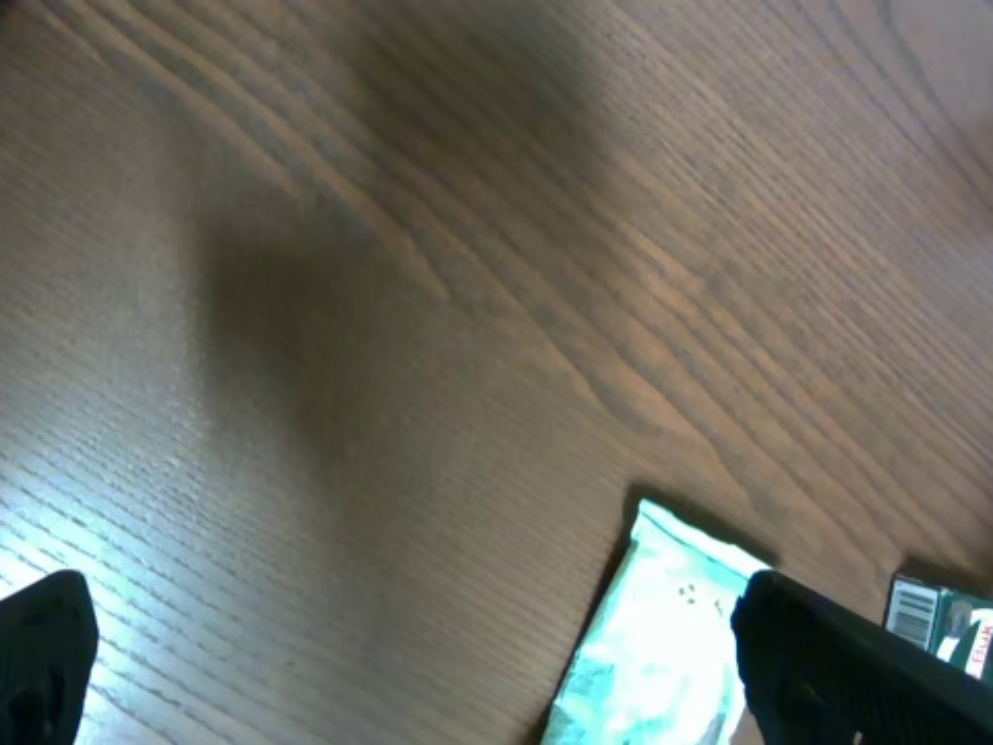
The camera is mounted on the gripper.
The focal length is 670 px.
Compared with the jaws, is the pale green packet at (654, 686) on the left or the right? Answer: right
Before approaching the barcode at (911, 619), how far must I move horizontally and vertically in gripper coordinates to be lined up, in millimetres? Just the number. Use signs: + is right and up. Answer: [228, -160]
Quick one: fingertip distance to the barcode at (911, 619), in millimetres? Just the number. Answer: 316
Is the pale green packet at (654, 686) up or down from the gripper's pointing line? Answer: down
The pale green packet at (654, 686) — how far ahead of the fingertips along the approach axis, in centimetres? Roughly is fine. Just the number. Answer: 10
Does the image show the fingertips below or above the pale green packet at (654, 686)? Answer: above
